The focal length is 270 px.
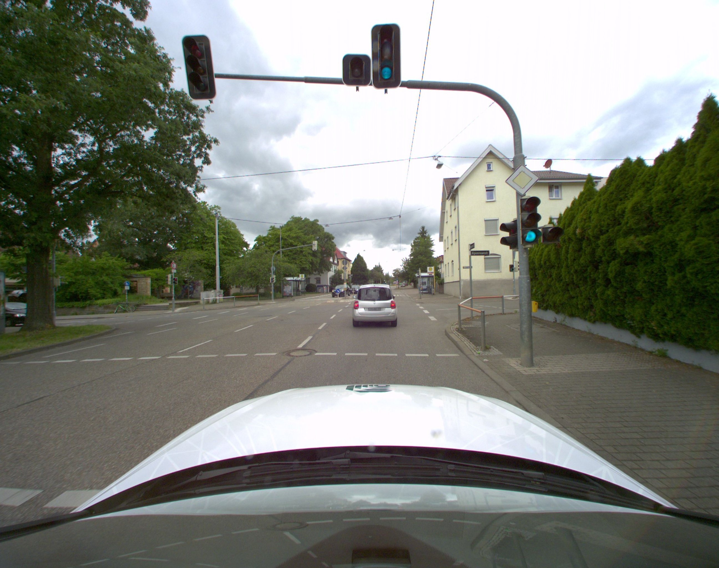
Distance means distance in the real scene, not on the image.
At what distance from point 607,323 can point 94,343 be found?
1453cm

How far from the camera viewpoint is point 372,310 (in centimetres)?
932

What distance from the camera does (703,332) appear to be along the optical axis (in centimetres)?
390

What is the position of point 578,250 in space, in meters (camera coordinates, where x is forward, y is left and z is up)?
(6.70, -5.33, 0.79)

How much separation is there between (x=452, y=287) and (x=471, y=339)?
21596 millimetres

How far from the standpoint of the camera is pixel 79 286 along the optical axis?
25.1 metres

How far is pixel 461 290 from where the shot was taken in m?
23.3

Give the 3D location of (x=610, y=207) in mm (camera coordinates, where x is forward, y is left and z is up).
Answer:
(5469, -4998, 1512)

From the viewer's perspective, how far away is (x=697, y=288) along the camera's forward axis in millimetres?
3656

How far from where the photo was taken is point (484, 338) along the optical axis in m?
6.98

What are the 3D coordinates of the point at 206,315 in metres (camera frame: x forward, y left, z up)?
(17.94, 10.54, -2.19)

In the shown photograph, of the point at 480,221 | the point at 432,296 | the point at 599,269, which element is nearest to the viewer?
the point at 599,269

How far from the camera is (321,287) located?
2095 inches

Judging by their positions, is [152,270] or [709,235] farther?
[152,270]

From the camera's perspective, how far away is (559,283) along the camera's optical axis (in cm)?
792

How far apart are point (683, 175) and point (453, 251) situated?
23236mm

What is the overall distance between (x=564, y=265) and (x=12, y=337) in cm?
1759

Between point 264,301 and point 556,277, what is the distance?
30227mm

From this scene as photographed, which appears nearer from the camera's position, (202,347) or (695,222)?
(695,222)

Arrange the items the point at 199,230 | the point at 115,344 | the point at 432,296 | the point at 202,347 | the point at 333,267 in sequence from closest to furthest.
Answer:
the point at 202,347 < the point at 115,344 < the point at 432,296 < the point at 199,230 < the point at 333,267

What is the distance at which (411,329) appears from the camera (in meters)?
9.31

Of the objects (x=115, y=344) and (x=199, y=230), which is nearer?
(x=115, y=344)

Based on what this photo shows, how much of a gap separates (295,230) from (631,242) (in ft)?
161
